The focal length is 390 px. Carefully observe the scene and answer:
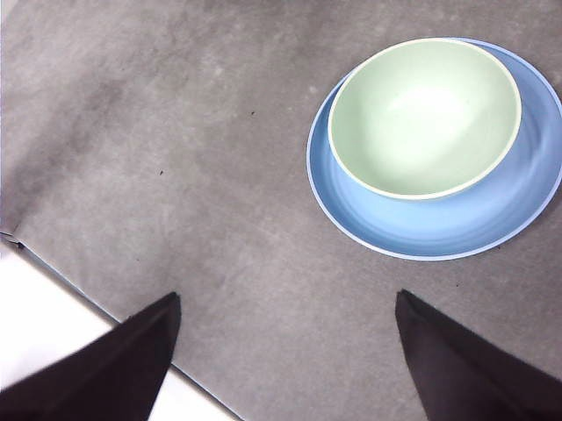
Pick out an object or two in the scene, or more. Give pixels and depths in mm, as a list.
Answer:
- plate (457, 229): 316 mm
- bowl (421, 117): 363 mm

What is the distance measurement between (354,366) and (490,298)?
114 mm

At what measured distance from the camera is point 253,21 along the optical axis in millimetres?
472

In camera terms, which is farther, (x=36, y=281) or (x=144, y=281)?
(x=36, y=281)

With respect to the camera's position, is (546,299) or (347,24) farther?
(347,24)

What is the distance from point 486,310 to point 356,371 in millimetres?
107

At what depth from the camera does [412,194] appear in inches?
13.12

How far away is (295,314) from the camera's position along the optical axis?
34.0cm

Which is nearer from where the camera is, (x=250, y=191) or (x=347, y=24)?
(x=250, y=191)

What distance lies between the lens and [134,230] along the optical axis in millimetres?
430

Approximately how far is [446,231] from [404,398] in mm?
130

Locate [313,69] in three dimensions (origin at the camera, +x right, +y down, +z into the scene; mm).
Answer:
(27, -148, 420)

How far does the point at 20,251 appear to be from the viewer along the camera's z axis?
481 millimetres

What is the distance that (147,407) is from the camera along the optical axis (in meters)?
0.102

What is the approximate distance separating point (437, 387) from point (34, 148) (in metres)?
0.590

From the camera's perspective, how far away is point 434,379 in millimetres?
97

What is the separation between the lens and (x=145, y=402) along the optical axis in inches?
3.92

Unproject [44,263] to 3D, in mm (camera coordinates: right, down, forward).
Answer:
(-283, 63, 463)
